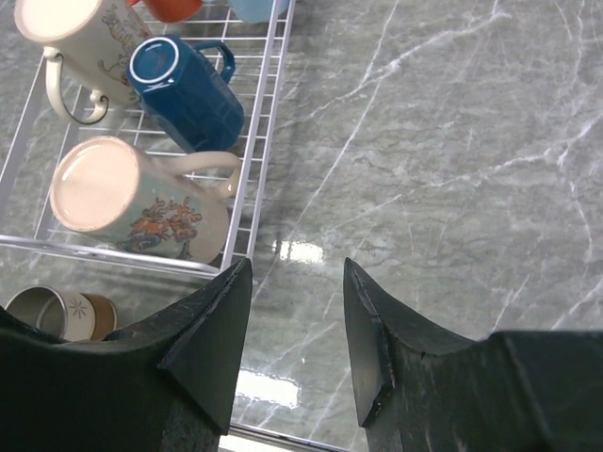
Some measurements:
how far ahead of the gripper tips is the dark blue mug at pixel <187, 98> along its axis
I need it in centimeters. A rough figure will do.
22 cm ahead.
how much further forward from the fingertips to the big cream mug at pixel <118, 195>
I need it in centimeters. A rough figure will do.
10 cm ahead.
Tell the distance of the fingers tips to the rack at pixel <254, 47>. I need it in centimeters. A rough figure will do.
Estimated at 44 cm.
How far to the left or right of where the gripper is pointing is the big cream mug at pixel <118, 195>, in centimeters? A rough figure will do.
My estimate is 13 cm to the left.
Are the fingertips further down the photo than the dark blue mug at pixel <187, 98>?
Yes.
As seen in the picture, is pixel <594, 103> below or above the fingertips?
In the picture, pixel <594, 103> is above the fingertips.
